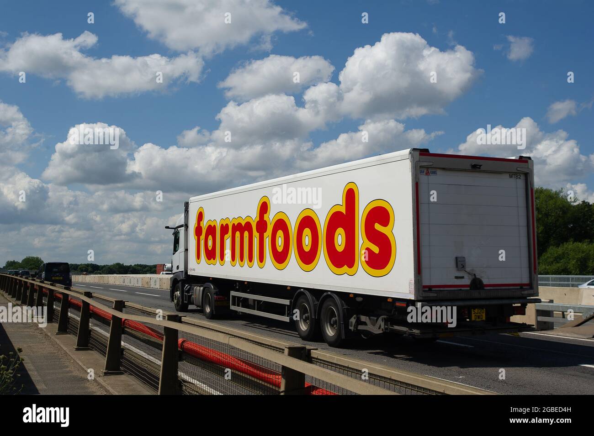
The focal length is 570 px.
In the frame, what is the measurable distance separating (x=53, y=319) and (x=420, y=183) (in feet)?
34.3

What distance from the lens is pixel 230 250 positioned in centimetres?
1684

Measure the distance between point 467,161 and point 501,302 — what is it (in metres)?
2.64

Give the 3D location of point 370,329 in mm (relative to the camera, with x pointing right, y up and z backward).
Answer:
(1411, -2141, -10961)

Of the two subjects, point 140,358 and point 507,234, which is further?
point 507,234

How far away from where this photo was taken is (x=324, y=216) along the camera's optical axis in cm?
1222

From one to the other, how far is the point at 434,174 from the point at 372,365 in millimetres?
7079

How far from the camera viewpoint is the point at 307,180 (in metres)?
12.8

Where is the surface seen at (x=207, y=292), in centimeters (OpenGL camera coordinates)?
(-288, -242, -1850)

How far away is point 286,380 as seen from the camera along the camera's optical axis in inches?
155

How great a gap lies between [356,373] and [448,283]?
6718 mm

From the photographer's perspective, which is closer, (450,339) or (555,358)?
(555,358)

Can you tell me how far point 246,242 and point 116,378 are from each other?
8253 mm

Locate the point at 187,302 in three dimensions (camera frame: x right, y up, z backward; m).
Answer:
(-3.98, -3.06, -20.77)

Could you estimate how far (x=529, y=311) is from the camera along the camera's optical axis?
50.4 feet

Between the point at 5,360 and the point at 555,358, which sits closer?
the point at 5,360

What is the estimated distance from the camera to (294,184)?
13.3m

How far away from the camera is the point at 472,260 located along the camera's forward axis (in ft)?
33.9

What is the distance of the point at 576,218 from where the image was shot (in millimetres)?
75125

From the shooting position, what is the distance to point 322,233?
1226 cm

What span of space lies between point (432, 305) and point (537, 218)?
72474mm
